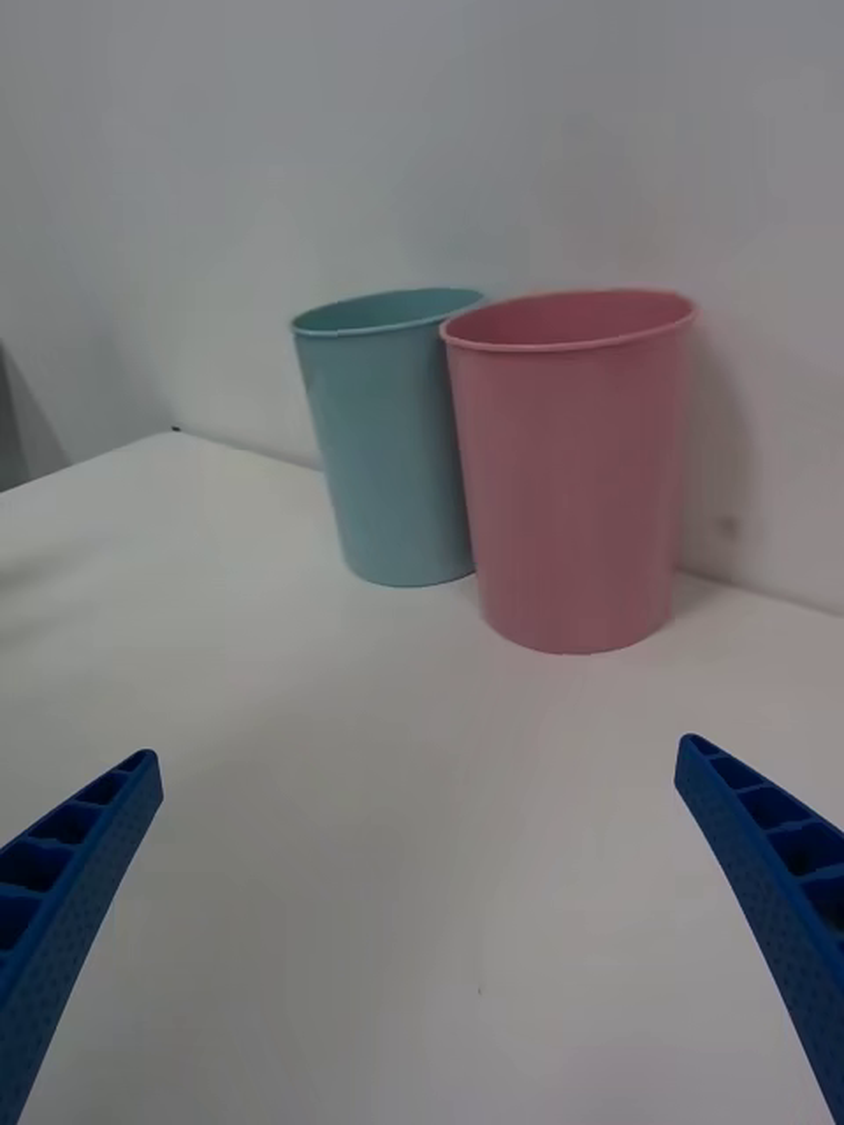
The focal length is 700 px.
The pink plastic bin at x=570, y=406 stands 22 cm high.
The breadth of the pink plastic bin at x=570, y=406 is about 14 cm.
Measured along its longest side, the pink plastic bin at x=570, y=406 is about 27 cm.
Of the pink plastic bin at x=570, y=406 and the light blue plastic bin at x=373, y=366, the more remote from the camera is the light blue plastic bin.
